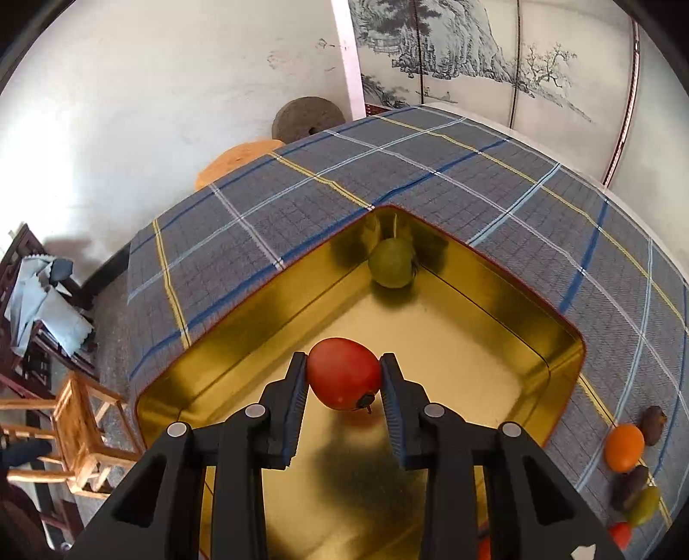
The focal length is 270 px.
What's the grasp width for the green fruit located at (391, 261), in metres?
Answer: About 0.035 m
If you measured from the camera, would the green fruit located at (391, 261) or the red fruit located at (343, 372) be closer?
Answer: The red fruit
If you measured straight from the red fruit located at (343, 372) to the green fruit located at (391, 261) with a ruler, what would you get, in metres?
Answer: About 0.106 m
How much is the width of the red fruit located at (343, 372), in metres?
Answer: About 0.030 m
